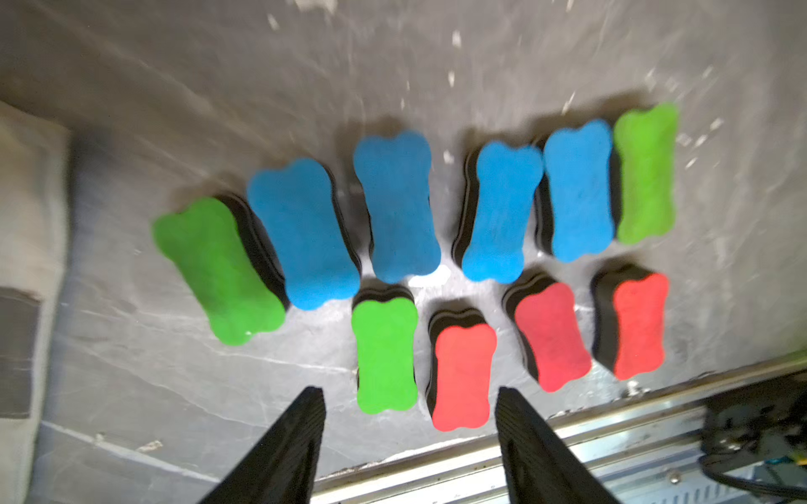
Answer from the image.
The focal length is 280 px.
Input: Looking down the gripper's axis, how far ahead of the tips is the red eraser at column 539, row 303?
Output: To be level with the red eraser at column 539, row 303, the gripper must still advance 7.6 cm.
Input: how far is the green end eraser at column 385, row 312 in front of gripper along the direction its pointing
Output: To be level with the green end eraser at column 385, row 312, the gripper must still advance 6.4 cm.
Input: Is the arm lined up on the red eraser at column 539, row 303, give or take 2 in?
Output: No.
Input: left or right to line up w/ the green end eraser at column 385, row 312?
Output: From the hand's current position, the green end eraser at column 385, row 312 is to the left.
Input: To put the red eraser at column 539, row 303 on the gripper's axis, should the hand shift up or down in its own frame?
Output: To aim directly at the red eraser at column 539, row 303, the end effector must shift, in its own frame, down.
